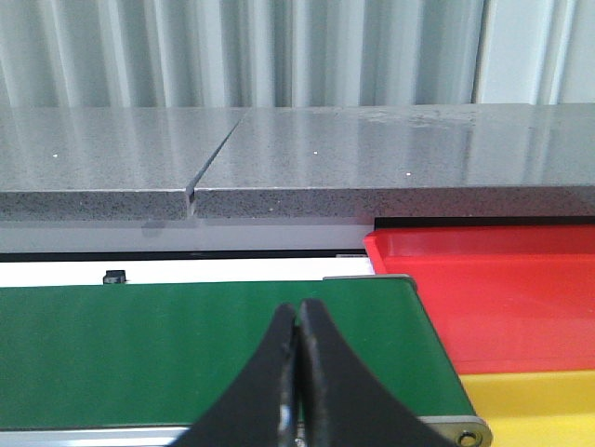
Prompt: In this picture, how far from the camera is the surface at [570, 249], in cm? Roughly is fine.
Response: 54

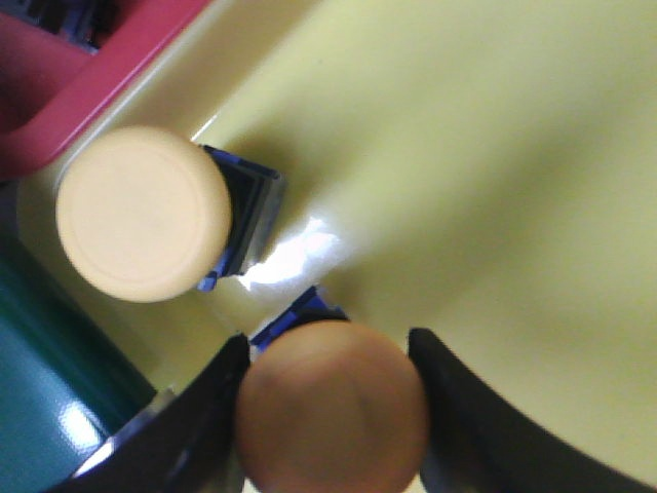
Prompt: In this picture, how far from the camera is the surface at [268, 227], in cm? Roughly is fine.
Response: 17

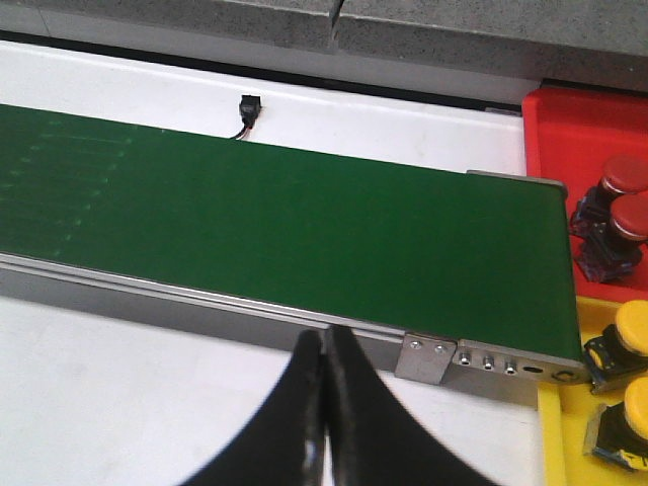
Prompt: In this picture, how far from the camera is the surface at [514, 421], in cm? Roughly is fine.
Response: 35

